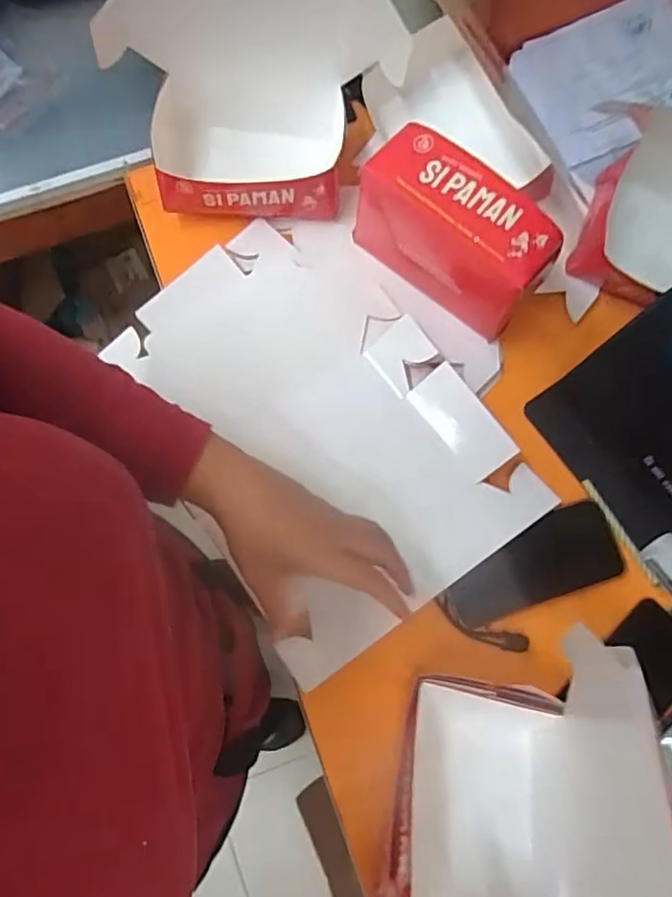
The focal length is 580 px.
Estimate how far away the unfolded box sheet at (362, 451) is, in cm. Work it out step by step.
Edges: (189, 268), (435, 598)
Real size: about 39.6 cm
Size in the image = sqrt((435 - 189)^2 + (598 - 268)^2) = 412 px
Distance from the camera = focal length * real size / size in the image = 580 * 39.6 / 412 = 55.7 cm
